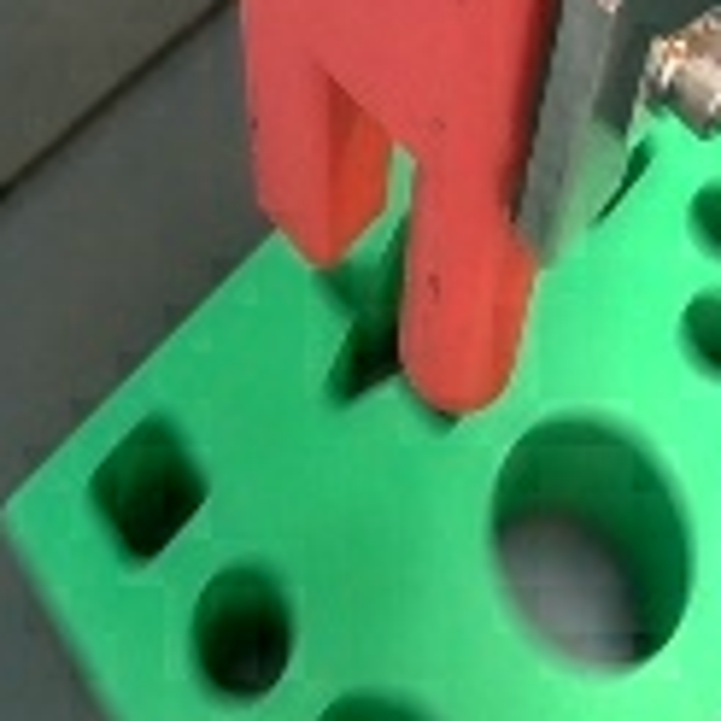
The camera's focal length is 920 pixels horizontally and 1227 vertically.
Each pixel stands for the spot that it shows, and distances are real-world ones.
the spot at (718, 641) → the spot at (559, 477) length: 6.0 cm
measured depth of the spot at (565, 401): 26.1 cm
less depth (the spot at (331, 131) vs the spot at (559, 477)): The spot at (331, 131)
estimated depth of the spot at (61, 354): 32.1 cm
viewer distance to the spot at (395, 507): 25.0 cm
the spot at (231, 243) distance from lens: 33.9 cm
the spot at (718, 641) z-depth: 23.7 cm
